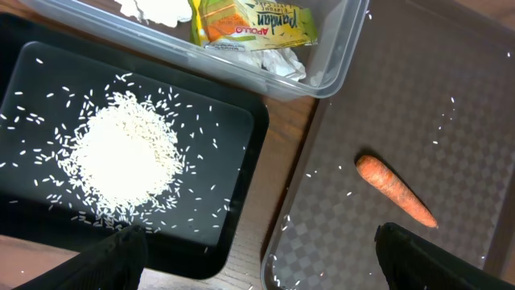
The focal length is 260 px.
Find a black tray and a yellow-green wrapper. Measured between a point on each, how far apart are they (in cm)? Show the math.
Black tray: pixel (241, 121), depth ≈ 29.3 cm
Yellow-green wrapper: pixel (253, 19), depth ≈ 24.7 cm
Difference across the image ≈ 9.3 cm
Depth difference = 29.3 - 24.7 = 4.6 cm
Total distance = √(difference across the image² + depth difference²) = √(9.3² + 4.6²) = 10.4 cm
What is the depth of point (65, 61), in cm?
26.7
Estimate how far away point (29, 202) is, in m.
0.264
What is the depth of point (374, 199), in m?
0.316
